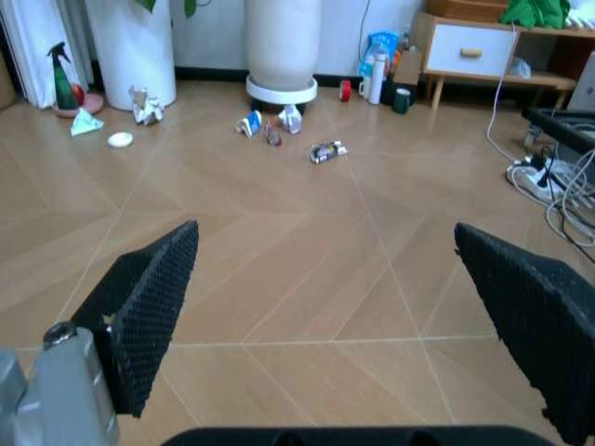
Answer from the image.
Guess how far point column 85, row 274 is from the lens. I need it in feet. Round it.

2 feet

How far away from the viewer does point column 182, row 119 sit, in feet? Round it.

5 feet

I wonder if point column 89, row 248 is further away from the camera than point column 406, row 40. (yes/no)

No

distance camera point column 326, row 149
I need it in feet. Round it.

4 feet

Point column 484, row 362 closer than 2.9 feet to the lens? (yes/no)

Yes

